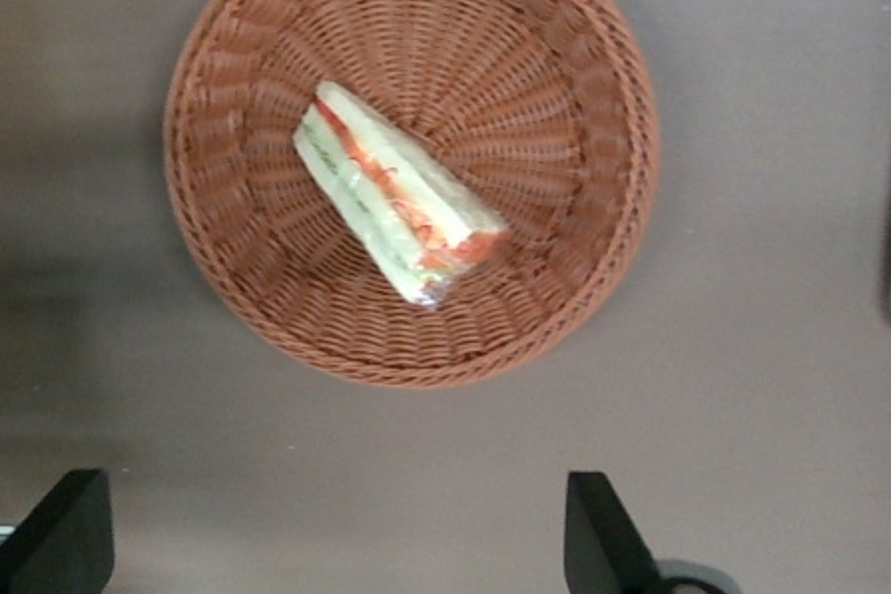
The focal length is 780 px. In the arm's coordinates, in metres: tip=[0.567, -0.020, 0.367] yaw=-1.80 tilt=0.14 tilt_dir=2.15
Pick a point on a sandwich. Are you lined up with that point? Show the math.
Sandwich: at (397, 196)
Spot straight below the gripper: (422, 208)
Offset right in the image ≈ -0.014 m
Offset up in the image ≈ 0.004 m
Image right, in the arm's axes = (cos(yaw), sin(yaw)) = (cos(-1.80), sin(-1.80)) = (-0.227, -0.974)
Image up, in the arm's axes = (-sin(yaw), cos(yaw)) = (0.974, -0.227)
Move = offset right · image right + offset up · image up = -0.014 · (-0.227, -0.974) + 0.004 · (0.974, -0.227) = (0.007, 0.013) m
Goal = tip + move = (0.567, -0.020) + (0.007, 0.013) = (0.574, -0.007) m
Distance to move = √(0.007² + 0.013²) = 0.015 m
Lined up (within 0.02 m)? 0.015 < 0.02, so yes
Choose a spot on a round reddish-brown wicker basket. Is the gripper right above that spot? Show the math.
Round reddish-brown wicker basket: at (238, 46)
Spot straight below the gripper: (422, 208)
Offset right in the image ≈ -0.117 m
Offset up in the image ≈ 0.082 m
Image right, in the arm's axes = (cos(yaw), sin(yaw)) = (cos(-1.80), sin(-1.80)) = (-0.227, -0.974)
Image up, in the arm's axes = (-sin(yaw), cos(yaw)) = (0.974, -0.227)
Move = offset right · image right + offset up · image up = -0.117 · (-0.227, -0.974) + 0.082 · (0.974, -0.227) = (0.106, 0.095) m
Goal = tip + move = (0.567, -0.020) + (0.106, 0.095) = (0.673, 0.075) m
Distance to move = √(0.106² + 0.095²) = 0.142 m
Lined up (within 0.02 m)? 0.142 ≥ 0.02, so no
